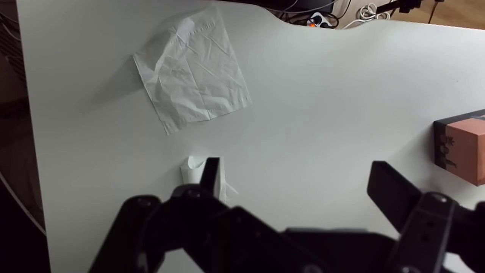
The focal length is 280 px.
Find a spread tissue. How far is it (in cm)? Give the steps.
Position in the image: (193, 71)
Endpoints: (171, 20), (207, 120)
Size in pixels = sqrt((207 - 171)^2 + (120 - 20)^2) = 106 px
Actual size: about 22.0 cm
Distance = focal length * actual size / size in pixels = 280 * 22.0 / 106 = 58.1 cm
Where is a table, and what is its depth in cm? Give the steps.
Position in the image: (295, 163)
Endpoints: (34, 136), (431, 136)
Size in pixels = 431 - 34 = 397 px
Actual size: about 92.6 cm
Distance = focal length * actual size / size in pixels = 280 * 92.6 / 397 = 65.3 cm
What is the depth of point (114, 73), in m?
0.59
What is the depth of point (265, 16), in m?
0.58
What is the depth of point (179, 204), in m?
0.11
